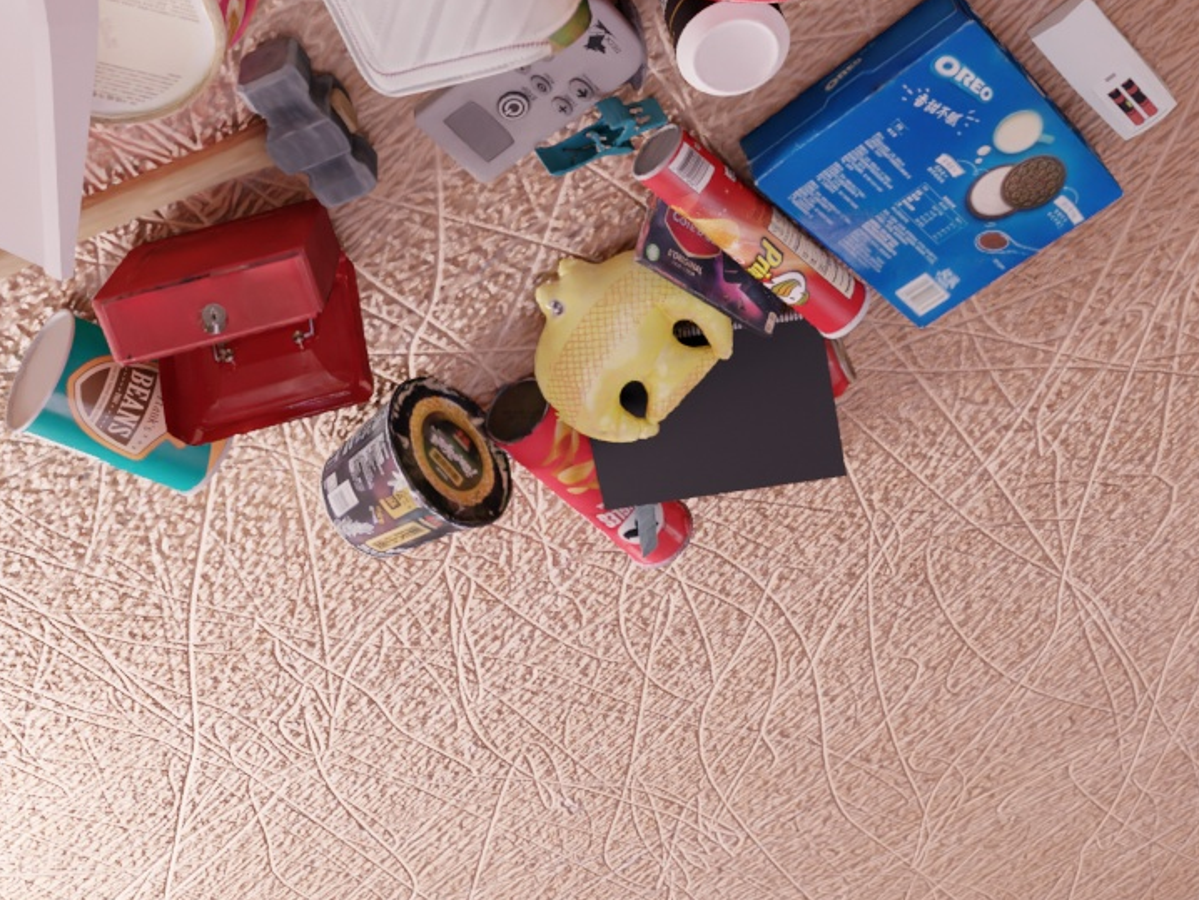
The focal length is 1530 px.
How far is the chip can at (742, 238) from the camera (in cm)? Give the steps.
Edges: (644, 141), (860, 321)
Real size across the line of sight ≈ 21.4 cm
Size in the image = √((860 - 644)² + (321 - 141)²) = 281 px
Distance = focal length × real size / size in the image = 1530 × 21.4 / 281 = 116.5 cm
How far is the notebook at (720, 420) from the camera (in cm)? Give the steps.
Edges: (592, 442), (836, 406)
Real size across the line of sight ≈ 20.5 cm
Size in the image = √((836 - 592)² + (442 - 406)²) = 247 px
Distance = focal length × real size / size in the image = 1530 × 20.5 / 247 = 127.0 cm
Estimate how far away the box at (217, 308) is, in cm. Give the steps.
Edges: (114, 358), (359, 294)
Real size across the line of sight ≈ 18.1 cm
Size in the image = √((359 - 114)² + (358 - 294)²) = 253 px
Distance = focal length × real size / size in the image = 1530 × 18.1 / 253 = 109.5 cm
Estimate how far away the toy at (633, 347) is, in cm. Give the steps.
Edges: (536, 347), (733, 347)
Real size across the line of sight ≈ 15.7 cm
Size in the image = 733 - 536 = 197 px
Distance = focal length × real size / size in the image = 1530 × 15.7 / 197 = 121.9 cm
